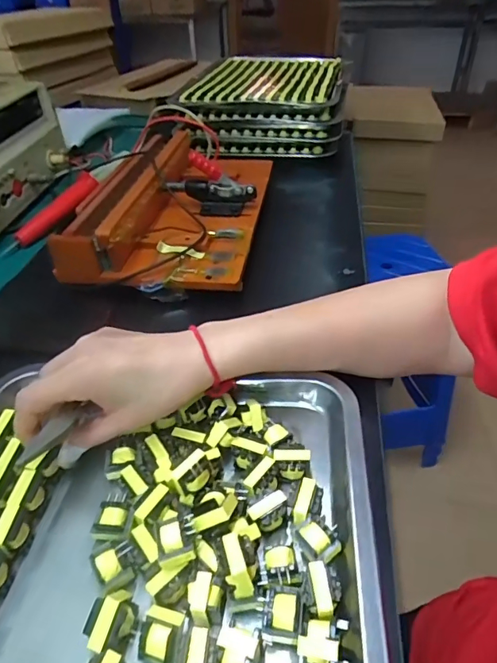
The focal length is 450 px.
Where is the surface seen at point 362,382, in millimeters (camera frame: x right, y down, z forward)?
(95, 42, 376)

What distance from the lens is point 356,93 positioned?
106.7 cm

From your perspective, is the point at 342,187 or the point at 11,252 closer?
the point at 11,252

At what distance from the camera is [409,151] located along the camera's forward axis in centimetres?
101.9

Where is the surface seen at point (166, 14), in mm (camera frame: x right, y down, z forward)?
(-389, -1501, 2146)

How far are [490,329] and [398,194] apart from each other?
0.880 metres

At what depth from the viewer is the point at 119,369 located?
0.959 feet

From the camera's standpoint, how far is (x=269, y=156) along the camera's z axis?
74.5 cm

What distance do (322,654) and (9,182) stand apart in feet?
2.053

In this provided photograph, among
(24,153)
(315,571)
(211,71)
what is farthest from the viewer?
(211,71)

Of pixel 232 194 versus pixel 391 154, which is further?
pixel 391 154

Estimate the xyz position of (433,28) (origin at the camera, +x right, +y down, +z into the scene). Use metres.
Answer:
(0.773, -1.266, 1.880)

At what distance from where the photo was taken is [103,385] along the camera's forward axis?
11.42 inches

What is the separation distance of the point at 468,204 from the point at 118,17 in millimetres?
2017

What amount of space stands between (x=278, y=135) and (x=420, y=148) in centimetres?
45.3

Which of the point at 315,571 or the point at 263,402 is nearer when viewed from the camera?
the point at 315,571

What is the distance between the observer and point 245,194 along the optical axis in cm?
57.3

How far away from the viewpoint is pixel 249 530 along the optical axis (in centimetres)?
26.4

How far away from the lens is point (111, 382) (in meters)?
0.292

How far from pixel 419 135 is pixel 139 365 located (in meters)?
0.923

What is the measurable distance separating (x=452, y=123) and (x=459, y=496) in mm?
1792

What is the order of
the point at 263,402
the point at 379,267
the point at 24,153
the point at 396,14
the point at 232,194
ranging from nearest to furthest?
1. the point at 263,402
2. the point at 232,194
3. the point at 24,153
4. the point at 379,267
5. the point at 396,14

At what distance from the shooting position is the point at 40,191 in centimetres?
66.4
